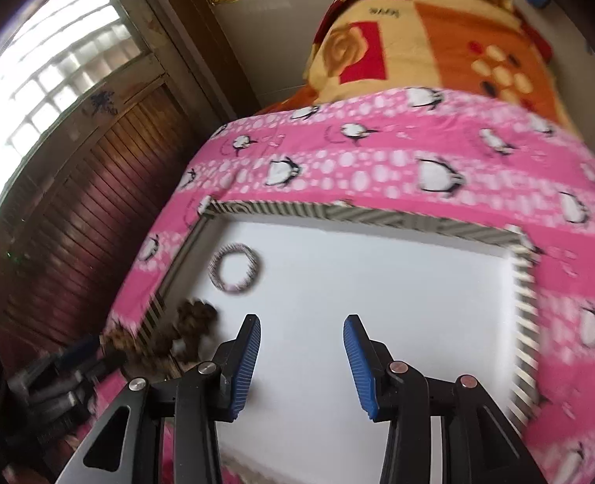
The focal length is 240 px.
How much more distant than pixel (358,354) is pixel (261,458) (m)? 0.048 m
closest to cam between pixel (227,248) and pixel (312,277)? Pixel (312,277)
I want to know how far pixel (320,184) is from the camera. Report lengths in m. 0.276 m
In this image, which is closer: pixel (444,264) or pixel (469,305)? Pixel (469,305)
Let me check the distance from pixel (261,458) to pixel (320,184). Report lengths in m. 0.283 m
